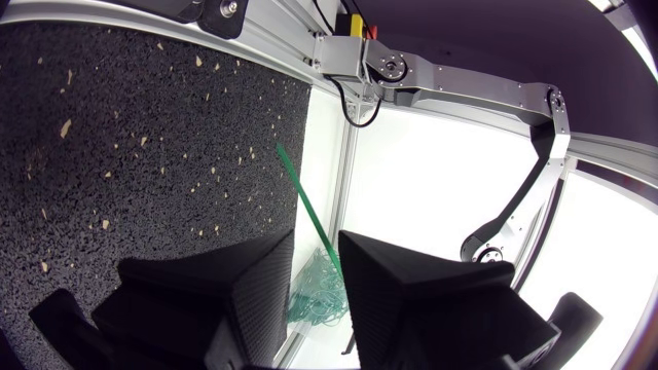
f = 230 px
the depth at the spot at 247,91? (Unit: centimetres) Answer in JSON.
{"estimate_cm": 20.8}
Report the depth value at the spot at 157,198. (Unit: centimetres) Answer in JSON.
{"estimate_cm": 13.3}
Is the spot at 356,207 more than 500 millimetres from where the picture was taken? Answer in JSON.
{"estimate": true}
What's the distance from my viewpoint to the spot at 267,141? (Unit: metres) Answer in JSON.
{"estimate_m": 0.268}
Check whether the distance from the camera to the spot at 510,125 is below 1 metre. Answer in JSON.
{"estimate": true}
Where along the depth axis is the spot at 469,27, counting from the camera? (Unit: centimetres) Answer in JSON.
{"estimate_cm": 158.1}
